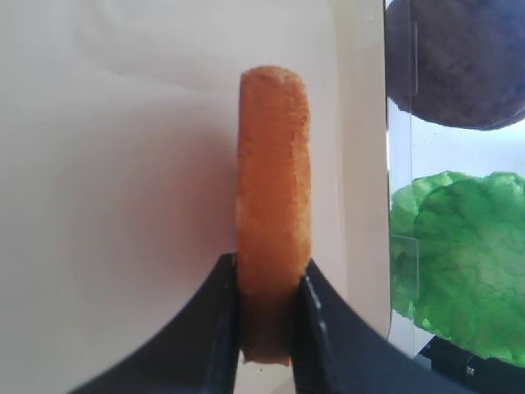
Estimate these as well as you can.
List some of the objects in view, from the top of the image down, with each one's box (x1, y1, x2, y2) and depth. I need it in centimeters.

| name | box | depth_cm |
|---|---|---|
| clear plastic container | [386, 0, 525, 371] | 21.0 |
| clear plastic container | [0, 0, 390, 394] | 14.0 |
| green lettuce leaf | [390, 172, 525, 367] | 24.9 |

